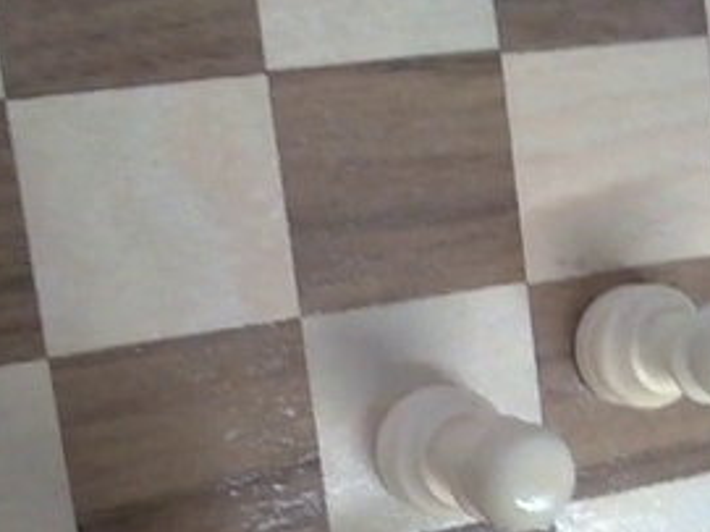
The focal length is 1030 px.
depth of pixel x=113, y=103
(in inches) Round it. 5 inches from the camera.
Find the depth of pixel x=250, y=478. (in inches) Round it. The depth is 5 inches.
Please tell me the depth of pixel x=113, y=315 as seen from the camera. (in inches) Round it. I'd say 5 inches.
